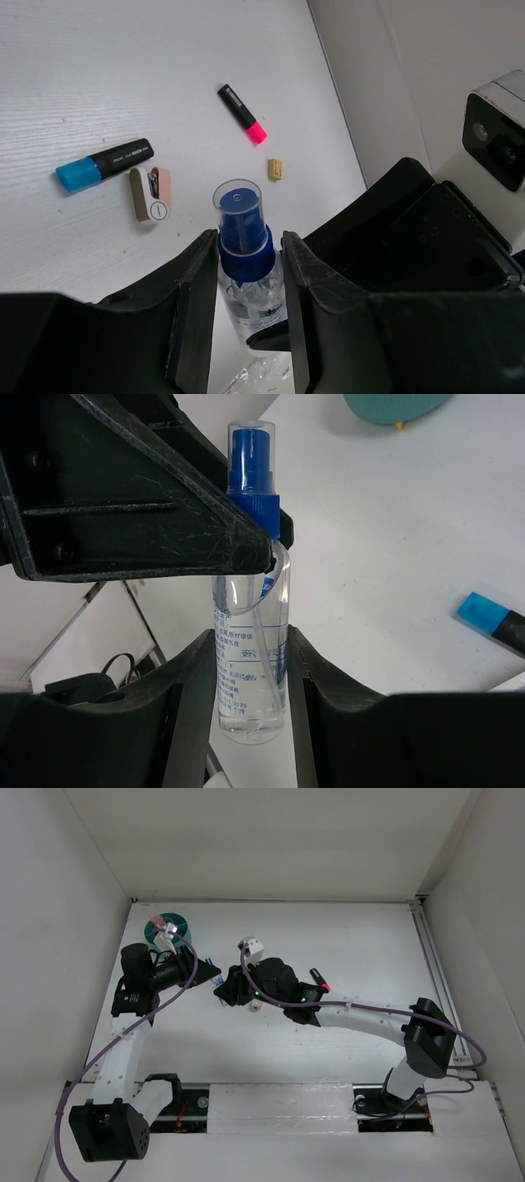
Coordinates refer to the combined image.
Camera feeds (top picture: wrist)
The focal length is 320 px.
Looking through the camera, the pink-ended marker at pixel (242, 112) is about 50 cm away.
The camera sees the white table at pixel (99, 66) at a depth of 36 cm.
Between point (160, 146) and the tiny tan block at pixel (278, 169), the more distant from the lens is the tiny tan block at pixel (278, 169).
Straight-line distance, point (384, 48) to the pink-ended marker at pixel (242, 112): 49 cm.
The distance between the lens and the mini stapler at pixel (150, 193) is 35 cm.
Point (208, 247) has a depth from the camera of 12 cm.
